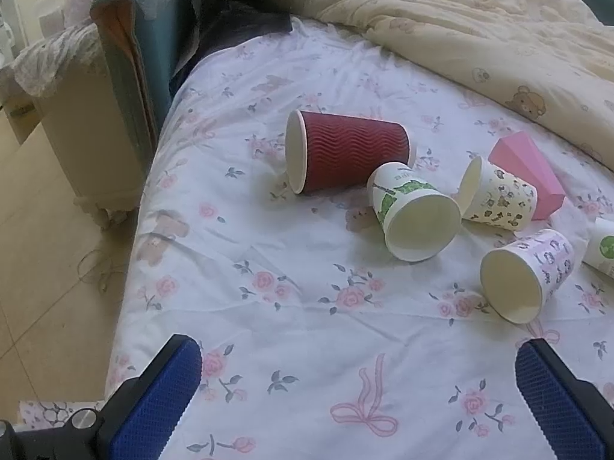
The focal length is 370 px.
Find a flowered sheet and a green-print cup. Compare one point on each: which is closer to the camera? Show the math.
Flowered sheet: at (356, 441), depth ≈ 22.2 cm
Green-print cup: at (420, 218), depth ≈ 31.0 cm
Comparison: 22.2 < 31.0
Closer to the camera: flowered sheet
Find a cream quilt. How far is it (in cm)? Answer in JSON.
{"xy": [493, 20], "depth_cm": 70.3}
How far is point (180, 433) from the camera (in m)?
0.20
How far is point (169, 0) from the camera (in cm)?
41.4
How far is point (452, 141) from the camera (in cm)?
48.8
